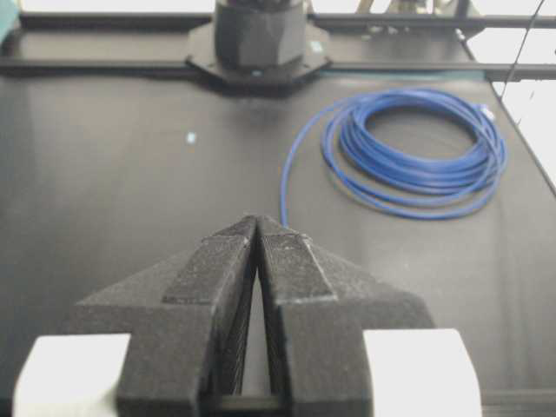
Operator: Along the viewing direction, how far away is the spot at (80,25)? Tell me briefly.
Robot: The spot at (80,25) sits 759 mm from the camera.
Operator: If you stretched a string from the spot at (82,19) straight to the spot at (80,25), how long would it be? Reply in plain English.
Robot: Straight-line distance, the spot at (82,19) to the spot at (80,25): 9 mm.
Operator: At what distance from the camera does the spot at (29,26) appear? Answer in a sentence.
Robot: The photo places the spot at (29,26) at a depth of 757 mm.
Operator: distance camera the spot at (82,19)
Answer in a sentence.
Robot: From the lens, the spot at (82,19) is about 755 mm away.
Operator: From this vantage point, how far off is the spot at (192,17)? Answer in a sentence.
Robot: From where the picture was taken, the spot at (192,17) is about 752 mm away.
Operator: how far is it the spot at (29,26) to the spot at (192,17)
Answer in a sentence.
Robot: The spot at (29,26) and the spot at (192,17) are 226 mm apart.
